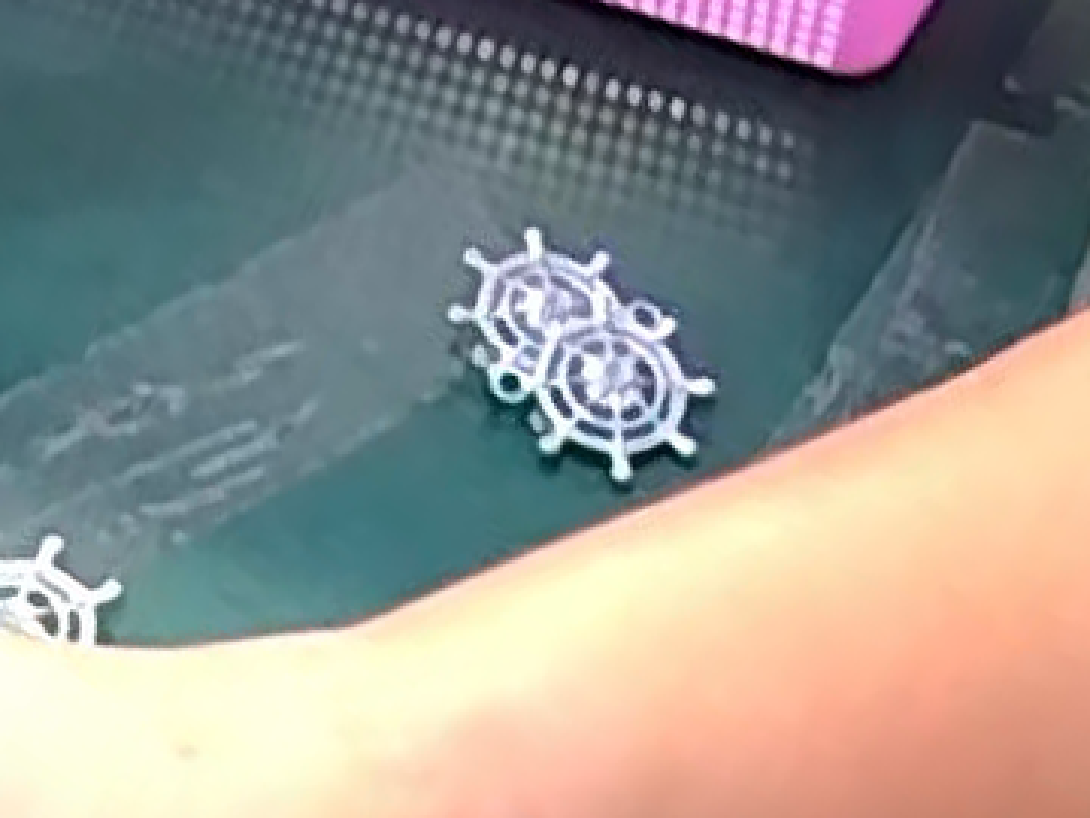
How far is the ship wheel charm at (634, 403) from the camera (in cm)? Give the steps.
Edges: (622, 307), (622, 486)
Physical span ~ 2.9 cm
Apparent span = 486 - 307 = 179 px
Focal length ~ 2260 px
Depth = focal length * physical span / apparent span = 2260 * 2.9 / 179 = 36.6 cm
